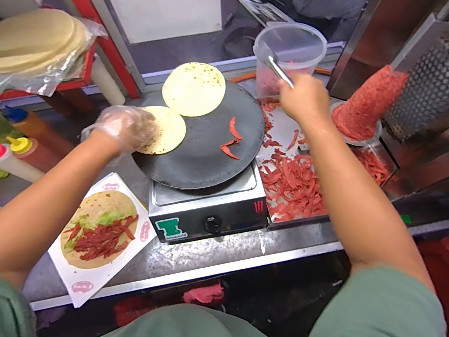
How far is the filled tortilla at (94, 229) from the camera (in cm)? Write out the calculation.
Endpoints: (60, 237), (134, 237)
True size ≈ 20.6 cm
Size in the image = 134 - 60 = 74 px
Focal length ≈ 200 px
Distance from the camera = focal length * true size / size in the image = 200 * 20.6 / 74 = 55.7 cm
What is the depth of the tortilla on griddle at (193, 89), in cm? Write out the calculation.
Endpoints: (161, 88), (225, 88)
True size ≈ 18.0 cm
Size in the image = 225 - 161 = 64 px
Distance from the camera = focal length * true size / size in the image = 200 * 18.0 / 64 = 56.2 cm
